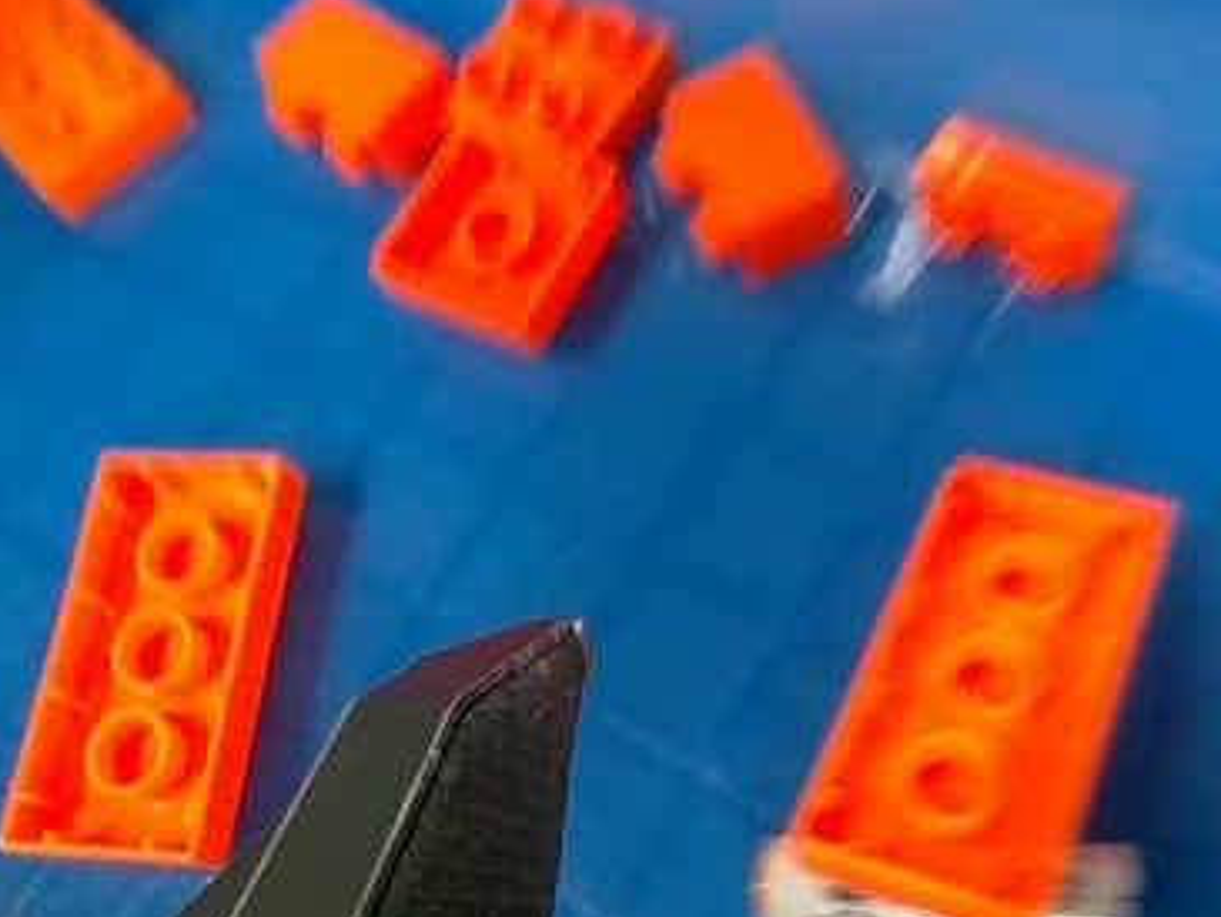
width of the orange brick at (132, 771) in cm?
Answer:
approx. 3.3 cm
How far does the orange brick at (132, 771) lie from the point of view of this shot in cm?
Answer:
approx. 19.8 cm
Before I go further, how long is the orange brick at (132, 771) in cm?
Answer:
approx. 6.3 cm
